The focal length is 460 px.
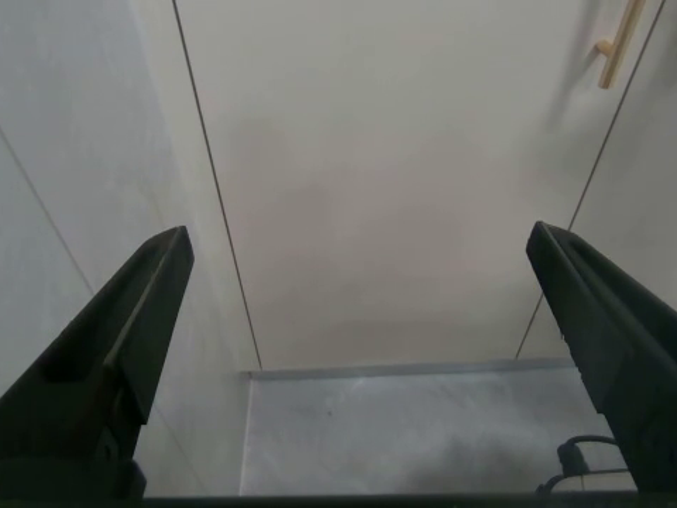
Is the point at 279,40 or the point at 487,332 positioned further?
the point at 487,332

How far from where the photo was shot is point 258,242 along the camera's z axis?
0.525 metres

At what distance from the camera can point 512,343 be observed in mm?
700

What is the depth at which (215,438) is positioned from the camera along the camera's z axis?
0.543m

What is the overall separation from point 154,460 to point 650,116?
0.552 metres

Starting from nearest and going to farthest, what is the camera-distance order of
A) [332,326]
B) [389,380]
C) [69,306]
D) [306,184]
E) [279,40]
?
[69,306], [279,40], [306,184], [332,326], [389,380]

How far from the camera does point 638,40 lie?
40.1 cm

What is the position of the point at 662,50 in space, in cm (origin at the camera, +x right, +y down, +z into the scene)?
(28.4, -17.9, 40.9)

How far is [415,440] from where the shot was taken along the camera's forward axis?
2.386ft

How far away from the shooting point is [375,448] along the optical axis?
0.720 meters

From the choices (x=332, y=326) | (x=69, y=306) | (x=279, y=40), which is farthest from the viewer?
(x=332, y=326)

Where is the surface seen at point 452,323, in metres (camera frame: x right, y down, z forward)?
(0.162, 0.099, 0.658)

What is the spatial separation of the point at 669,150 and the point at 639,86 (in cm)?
9.5

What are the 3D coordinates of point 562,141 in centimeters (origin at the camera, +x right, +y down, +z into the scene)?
(22.4, -11.2, 46.6)

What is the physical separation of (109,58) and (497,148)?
352mm

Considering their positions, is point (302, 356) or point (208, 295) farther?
point (302, 356)

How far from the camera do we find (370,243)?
0.541 m

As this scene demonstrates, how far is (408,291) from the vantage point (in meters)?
0.604

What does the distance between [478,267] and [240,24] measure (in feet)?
1.274

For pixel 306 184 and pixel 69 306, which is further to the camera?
pixel 306 184

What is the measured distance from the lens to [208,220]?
49.5cm

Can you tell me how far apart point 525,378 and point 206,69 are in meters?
0.711

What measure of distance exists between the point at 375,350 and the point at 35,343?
1.720ft
